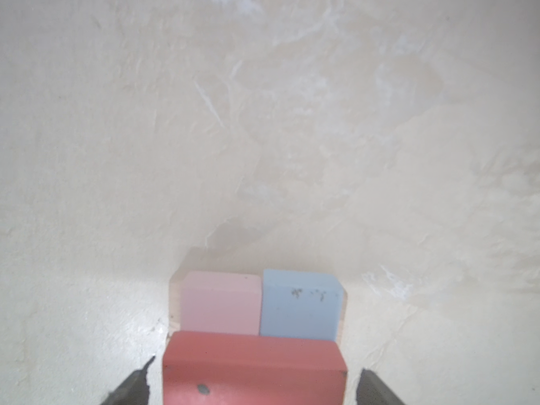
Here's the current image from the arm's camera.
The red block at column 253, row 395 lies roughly 0.006 meters from the fingertips.
